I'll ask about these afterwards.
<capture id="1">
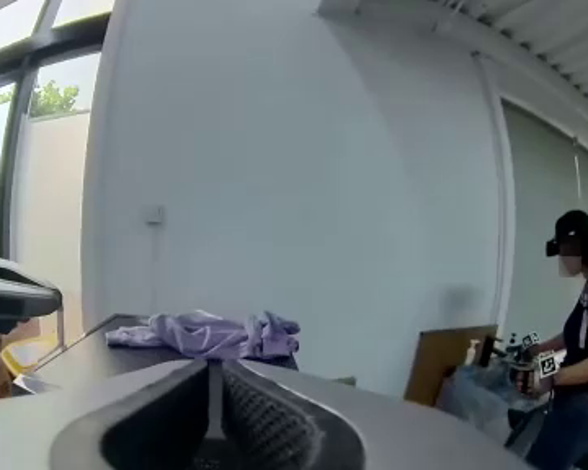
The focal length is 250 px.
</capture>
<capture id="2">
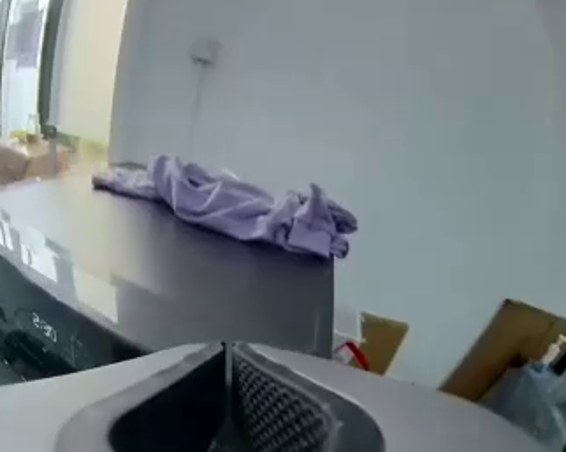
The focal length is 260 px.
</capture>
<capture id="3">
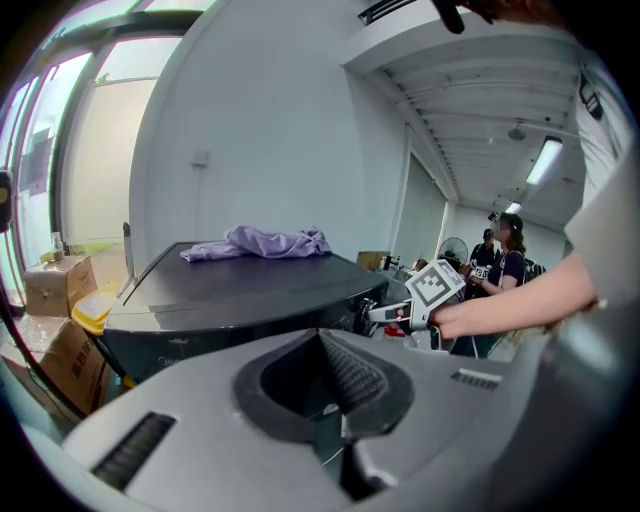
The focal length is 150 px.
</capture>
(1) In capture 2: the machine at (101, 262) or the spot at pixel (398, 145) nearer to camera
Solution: the machine at (101, 262)
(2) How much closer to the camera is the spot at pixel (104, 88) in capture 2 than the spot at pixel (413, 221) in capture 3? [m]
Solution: 1.162 m
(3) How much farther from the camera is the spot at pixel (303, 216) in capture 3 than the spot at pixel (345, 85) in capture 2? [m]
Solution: 0.257 m
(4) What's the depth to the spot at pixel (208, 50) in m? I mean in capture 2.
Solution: 0.750 m
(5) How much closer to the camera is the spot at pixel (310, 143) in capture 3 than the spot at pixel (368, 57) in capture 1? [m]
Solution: 0.300 m
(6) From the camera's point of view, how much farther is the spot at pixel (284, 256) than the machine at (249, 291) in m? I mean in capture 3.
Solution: 0.193 m
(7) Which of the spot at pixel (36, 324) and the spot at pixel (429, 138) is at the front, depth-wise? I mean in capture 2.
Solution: the spot at pixel (36, 324)
